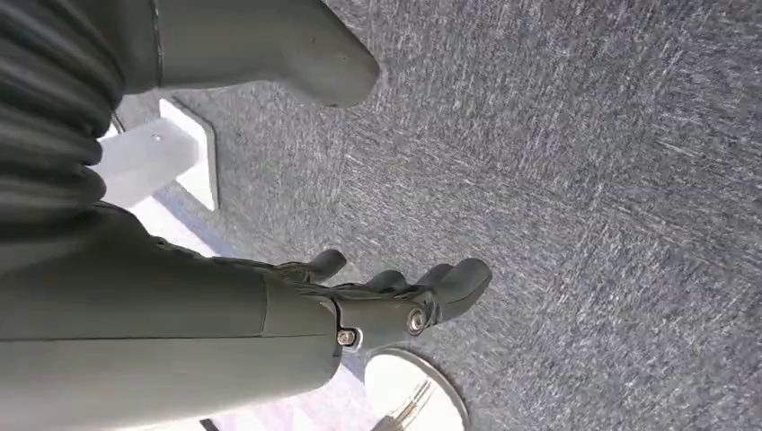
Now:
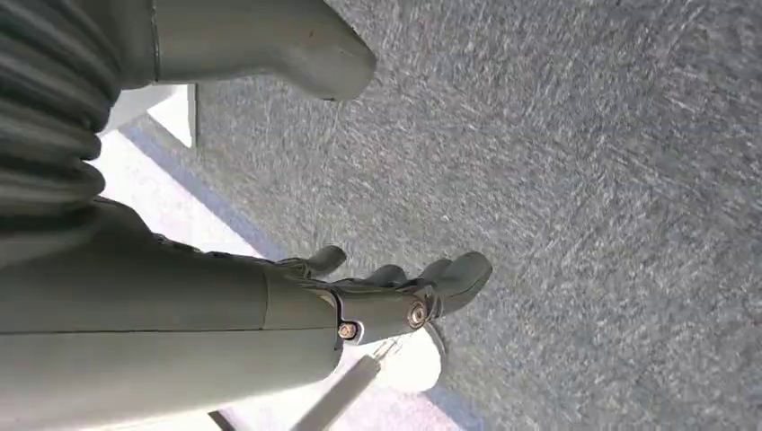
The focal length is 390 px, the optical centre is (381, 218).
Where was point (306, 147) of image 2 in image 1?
[316, 207]
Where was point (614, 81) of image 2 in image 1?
[603, 129]
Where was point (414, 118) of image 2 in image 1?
[412, 175]
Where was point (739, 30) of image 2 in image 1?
[725, 71]
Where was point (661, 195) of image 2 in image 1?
[673, 243]
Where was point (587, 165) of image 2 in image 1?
[588, 215]
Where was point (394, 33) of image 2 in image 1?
[385, 96]
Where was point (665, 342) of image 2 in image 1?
[706, 407]
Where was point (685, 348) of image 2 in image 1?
[731, 415]
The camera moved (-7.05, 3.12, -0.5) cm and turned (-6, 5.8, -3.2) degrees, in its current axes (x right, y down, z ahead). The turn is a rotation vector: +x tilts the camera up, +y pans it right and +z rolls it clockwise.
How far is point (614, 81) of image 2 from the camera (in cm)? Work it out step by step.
Match in image 1: (603, 129)
Lens distortion: small
With the camera's turn undone = (603, 129) rotated by (6, -5.8, 3.2) degrees = (564, 102)
Disparity in x = 564 - 614 = -50 px
Pixels from centre = 564 - 381 = 183 px
Depth = (focal length * move right - pixels from centre * move ahead) / disparity = (390 * (-7.05) - 183 * (-0.5)) / (-50) = (-2749.5 - (-91.5)) / (-50) = -2658 / (-50) = 53.2 cm
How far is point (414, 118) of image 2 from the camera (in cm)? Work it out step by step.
Match in image 1: (412, 175)
Lens distortion: small
With the camera's turn undone = (412, 175) rotated by (6, -5.8, 3.2) degrees = (376, 134)
Disparity in x = 376 - 414 = -38 px
Pixels from centre = 376 - 381 = -5 px
Depth = (focal length * move right - pixels from centre * move ahead) / disparity = (390 * (-7.05) - (-5) * (-0.5)) / (-38) = (-2749.5 - 2.5) / (-38) = -2752 / (-38) = 72.4 cm
